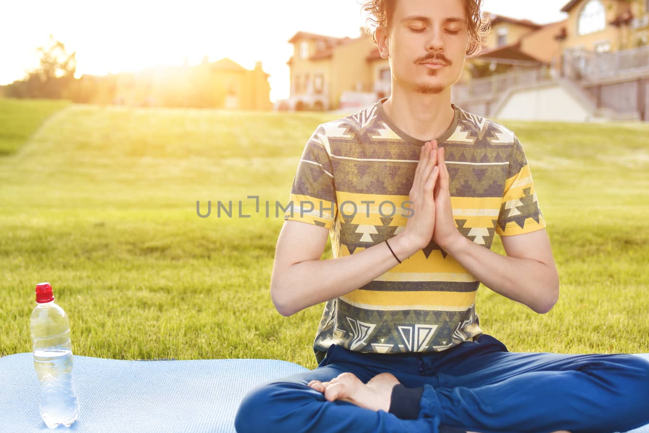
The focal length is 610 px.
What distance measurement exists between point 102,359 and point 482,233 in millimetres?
2016

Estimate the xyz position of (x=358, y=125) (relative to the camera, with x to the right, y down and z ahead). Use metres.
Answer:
(0.13, -0.34, 2.31)

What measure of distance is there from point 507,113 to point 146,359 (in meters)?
27.3

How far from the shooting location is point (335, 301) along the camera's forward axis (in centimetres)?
240

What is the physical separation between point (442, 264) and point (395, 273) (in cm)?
18

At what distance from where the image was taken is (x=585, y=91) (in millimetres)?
25758

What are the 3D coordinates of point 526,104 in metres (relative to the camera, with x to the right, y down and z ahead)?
(9.01, -4.99, 27.65)

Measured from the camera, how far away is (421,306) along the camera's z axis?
2.24 metres

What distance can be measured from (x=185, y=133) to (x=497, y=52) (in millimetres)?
17119

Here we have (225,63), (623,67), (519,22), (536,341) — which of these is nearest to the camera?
(536,341)

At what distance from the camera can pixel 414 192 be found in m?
2.07

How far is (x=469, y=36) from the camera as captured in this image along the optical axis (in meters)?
2.42

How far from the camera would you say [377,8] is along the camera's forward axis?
8.04 feet

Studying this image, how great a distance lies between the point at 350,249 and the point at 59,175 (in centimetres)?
1432

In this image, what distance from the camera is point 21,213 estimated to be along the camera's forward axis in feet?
28.0

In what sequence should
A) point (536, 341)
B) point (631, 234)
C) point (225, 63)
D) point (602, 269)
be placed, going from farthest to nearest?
point (225, 63) → point (631, 234) → point (602, 269) → point (536, 341)

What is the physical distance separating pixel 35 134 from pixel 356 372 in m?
20.2

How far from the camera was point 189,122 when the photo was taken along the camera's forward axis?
2133 centimetres

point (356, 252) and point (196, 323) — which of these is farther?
point (196, 323)

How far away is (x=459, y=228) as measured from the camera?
2.31 m

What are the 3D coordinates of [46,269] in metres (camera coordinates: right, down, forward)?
(-2.50, 0.48, 5.43)

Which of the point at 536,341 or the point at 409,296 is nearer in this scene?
the point at 409,296

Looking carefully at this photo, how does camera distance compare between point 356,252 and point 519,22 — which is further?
point 519,22
